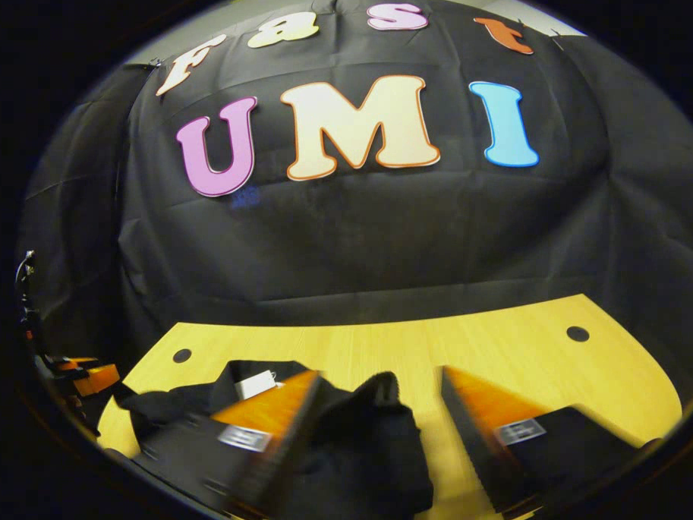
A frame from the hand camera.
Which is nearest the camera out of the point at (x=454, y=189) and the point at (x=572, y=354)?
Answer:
The closer one is the point at (x=572, y=354).
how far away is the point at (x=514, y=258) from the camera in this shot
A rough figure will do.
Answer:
23 inches.
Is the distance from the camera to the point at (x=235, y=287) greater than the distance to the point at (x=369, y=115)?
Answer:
Yes
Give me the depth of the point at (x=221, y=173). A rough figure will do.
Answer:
Around 22 inches.
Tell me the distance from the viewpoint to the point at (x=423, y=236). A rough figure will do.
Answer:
The depth is 23 inches.
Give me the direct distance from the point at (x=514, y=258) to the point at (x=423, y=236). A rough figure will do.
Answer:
I get 11 inches.
